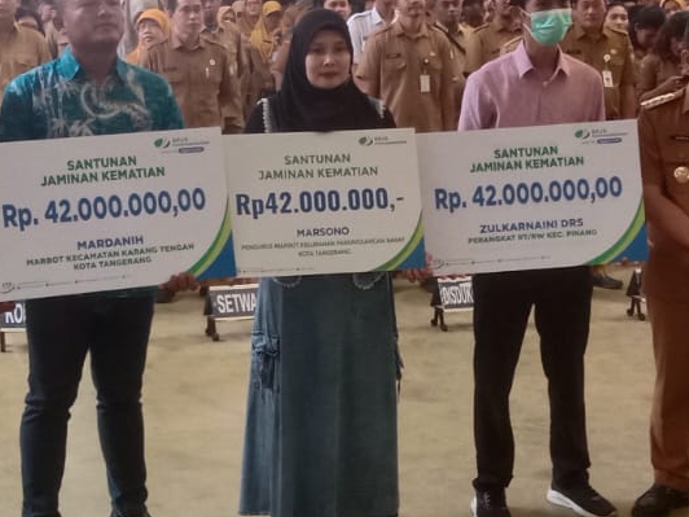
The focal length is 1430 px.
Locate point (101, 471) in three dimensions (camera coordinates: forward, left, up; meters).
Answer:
(5.26, 0.89, -0.78)

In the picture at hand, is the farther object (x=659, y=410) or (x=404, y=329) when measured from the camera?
(x=404, y=329)

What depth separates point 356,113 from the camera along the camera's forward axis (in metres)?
4.37

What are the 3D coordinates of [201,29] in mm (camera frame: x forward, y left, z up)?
(8919, 895, 1435)

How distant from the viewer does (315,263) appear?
426 centimetres

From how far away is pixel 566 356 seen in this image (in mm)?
4658

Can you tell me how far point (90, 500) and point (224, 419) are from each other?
107cm

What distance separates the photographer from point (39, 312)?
13.6 ft

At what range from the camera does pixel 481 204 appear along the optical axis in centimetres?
444

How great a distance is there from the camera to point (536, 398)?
20.4 ft

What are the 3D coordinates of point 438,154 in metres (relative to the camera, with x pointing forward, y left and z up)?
(4.42, -0.29, 0.32)

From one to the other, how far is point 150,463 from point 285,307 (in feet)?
4.25

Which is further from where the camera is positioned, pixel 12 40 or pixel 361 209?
pixel 12 40

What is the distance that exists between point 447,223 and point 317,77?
611 mm

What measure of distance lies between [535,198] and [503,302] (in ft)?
1.20

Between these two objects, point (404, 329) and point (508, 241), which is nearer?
point (508, 241)

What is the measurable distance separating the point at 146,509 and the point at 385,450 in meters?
0.83

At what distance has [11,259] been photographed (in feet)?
13.1

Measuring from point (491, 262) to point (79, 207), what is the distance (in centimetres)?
128

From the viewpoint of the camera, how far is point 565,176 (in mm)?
4468

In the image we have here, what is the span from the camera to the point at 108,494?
5027 mm
